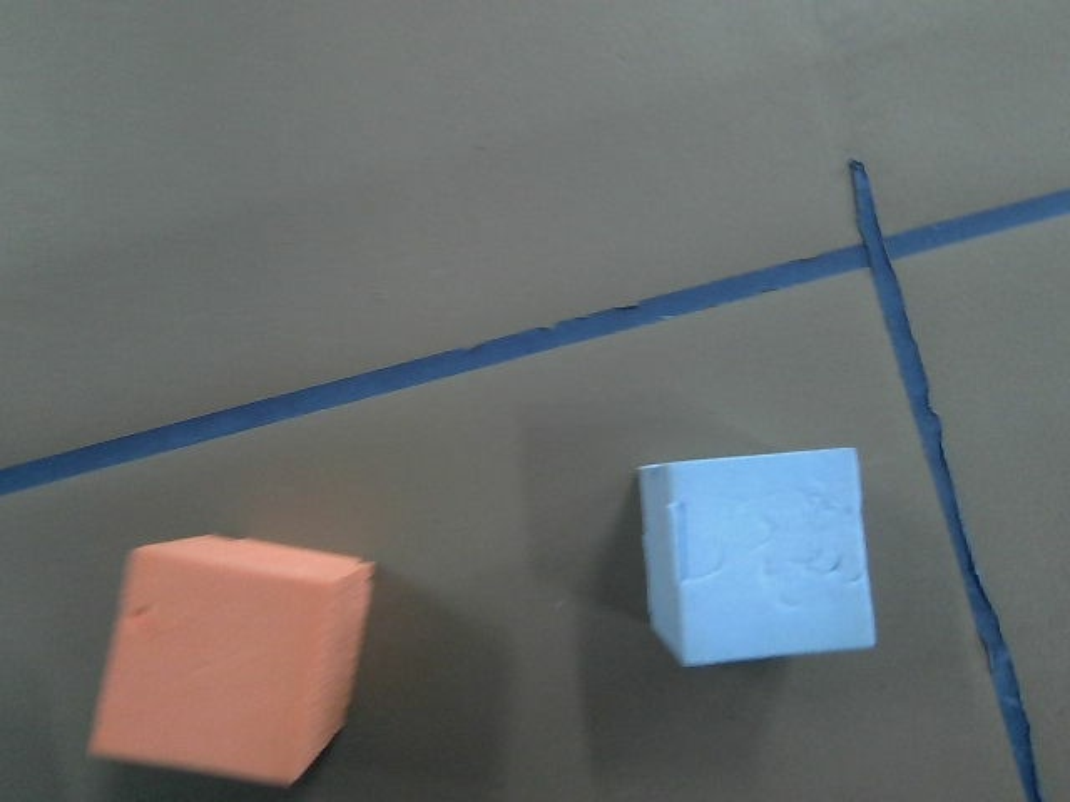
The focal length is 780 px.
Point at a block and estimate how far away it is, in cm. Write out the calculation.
Pixel: (753, 538)
Opposite edges: (745, 457), (766, 658)
Size in the image = sqrt((766 - 745)^2 + (658 - 457)^2) = 202 px
True size ≈ 6.1 cm
Depth = focal length * true size / size in the image = 780 * 6.1 / 202 = 23.6 cm
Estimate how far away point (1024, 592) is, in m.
0.30
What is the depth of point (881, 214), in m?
0.31
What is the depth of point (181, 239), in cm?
30.2
